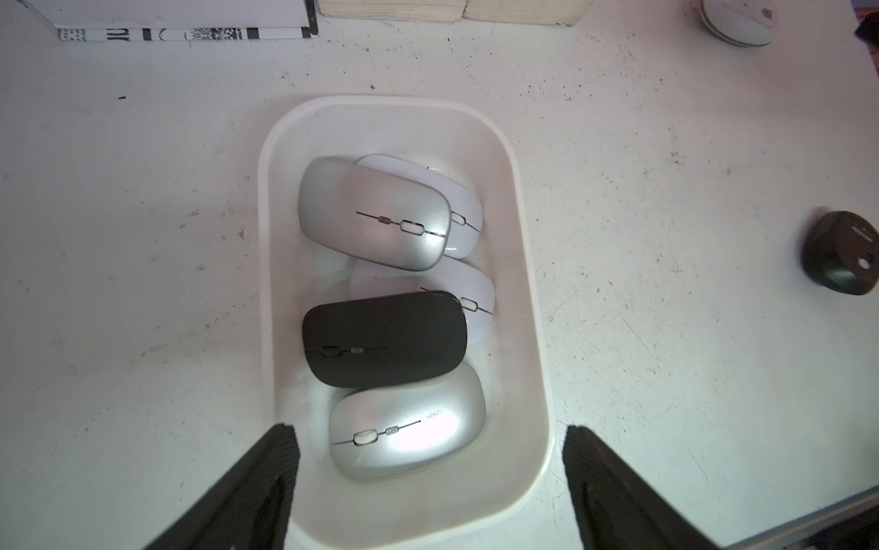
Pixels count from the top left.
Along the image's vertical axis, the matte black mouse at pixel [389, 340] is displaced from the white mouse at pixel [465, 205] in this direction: down.
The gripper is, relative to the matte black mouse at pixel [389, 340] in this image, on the right.
